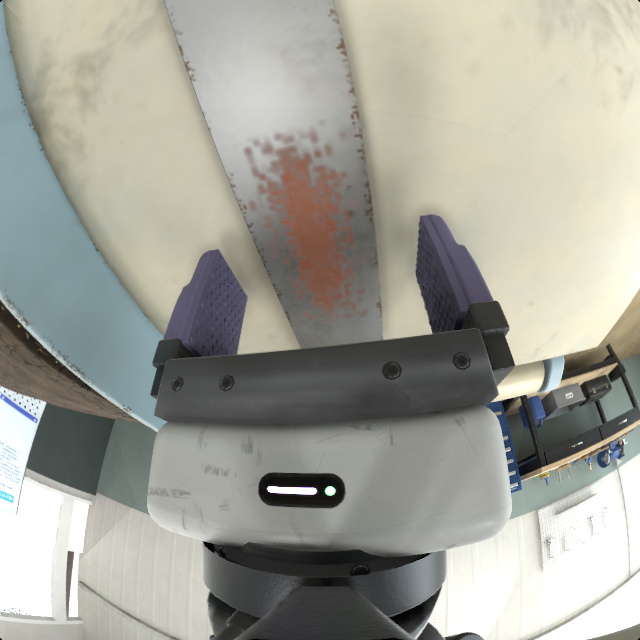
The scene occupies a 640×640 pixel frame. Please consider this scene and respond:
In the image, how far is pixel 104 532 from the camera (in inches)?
67.32

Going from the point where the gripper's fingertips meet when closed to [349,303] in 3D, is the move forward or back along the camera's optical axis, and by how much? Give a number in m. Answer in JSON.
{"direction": "forward", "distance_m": 0.034}

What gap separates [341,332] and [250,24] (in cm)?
17.7

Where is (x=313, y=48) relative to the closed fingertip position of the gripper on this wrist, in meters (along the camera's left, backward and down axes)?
(0.003, 0.066, -0.068)

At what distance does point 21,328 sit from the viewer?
0.097 m

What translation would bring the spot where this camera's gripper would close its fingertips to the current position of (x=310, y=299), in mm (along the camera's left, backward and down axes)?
(7, -32, 17)

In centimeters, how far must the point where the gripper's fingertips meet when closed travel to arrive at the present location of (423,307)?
8.3

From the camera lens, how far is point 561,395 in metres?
1.616

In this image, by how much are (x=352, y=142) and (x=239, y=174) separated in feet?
0.162

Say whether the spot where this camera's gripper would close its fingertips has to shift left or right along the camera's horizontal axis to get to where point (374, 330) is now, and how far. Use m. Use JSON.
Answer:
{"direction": "right", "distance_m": 0.036}

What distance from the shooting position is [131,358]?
159 millimetres

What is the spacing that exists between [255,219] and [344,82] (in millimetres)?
73

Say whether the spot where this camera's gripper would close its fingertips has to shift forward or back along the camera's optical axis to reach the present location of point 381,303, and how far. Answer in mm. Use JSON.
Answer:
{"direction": "forward", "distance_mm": 42}

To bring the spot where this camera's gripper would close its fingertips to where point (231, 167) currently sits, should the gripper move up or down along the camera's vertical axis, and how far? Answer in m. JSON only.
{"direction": "up", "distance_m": 0.036}

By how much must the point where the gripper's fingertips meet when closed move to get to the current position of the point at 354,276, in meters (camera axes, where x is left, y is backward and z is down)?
(-0.018, -0.018, 0.005)

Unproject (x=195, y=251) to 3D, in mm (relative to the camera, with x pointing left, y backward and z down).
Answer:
(71, -140, -39)

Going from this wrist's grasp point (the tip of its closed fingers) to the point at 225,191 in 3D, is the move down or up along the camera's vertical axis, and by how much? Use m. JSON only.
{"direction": "up", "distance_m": 0.032}

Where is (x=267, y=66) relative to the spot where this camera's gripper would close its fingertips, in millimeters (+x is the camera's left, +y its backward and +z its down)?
(20, 60, -64)

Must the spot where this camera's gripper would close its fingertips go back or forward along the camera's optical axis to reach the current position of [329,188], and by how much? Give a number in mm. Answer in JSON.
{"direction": "back", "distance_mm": 21}

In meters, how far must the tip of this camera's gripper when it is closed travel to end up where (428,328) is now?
0.105
